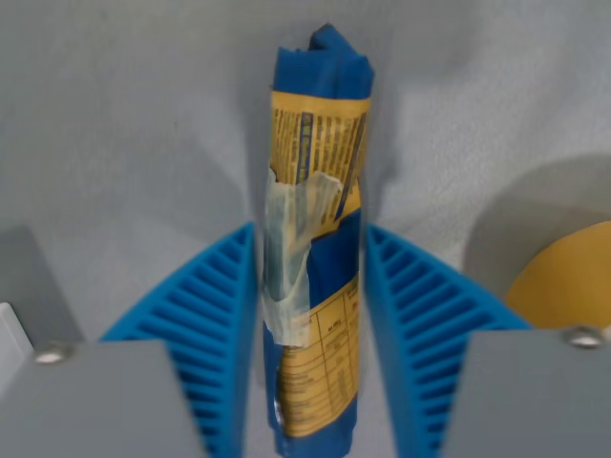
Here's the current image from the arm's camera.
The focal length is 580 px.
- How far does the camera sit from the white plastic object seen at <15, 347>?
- Roughly 21.7 cm.
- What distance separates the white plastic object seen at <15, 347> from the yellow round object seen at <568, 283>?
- Roughly 19.7 cm.
